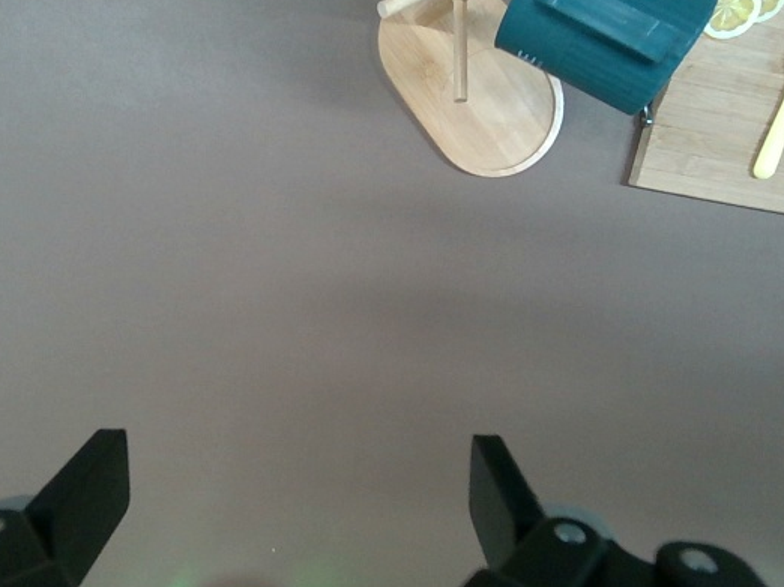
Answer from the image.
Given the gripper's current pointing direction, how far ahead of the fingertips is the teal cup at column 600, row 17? ~15.0cm
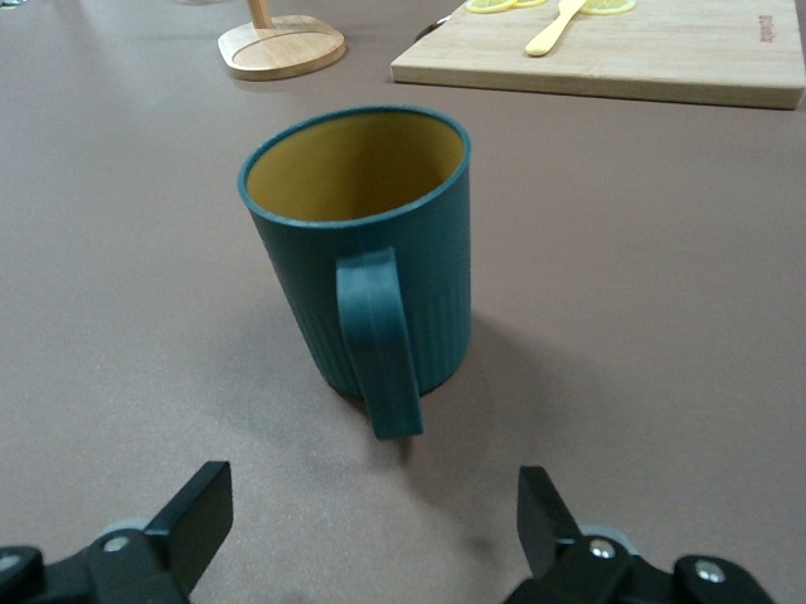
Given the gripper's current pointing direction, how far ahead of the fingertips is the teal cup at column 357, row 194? ~6.3cm
